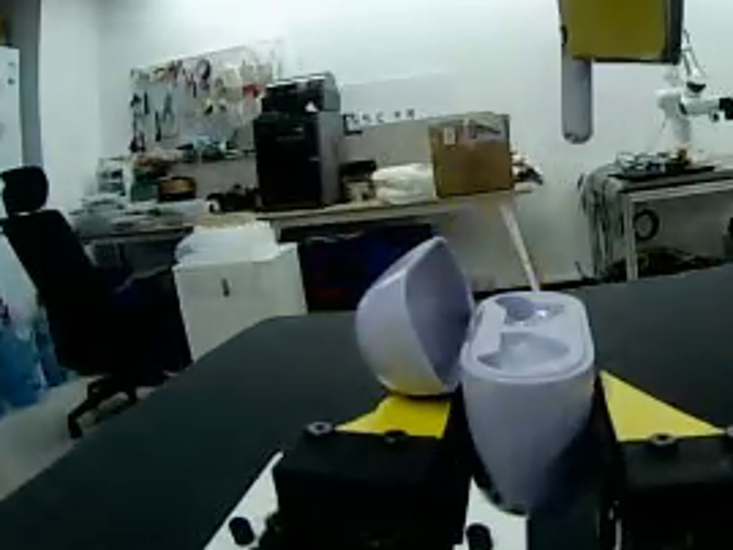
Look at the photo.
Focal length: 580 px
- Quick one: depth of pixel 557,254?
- It's 2.90 m away.
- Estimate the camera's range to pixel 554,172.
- About 2.82 m from the camera.
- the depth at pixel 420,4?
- Looks like 2.89 m.
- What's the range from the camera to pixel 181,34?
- Close to 3.38 m.
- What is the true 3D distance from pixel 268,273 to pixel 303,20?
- 1.68 m or so.
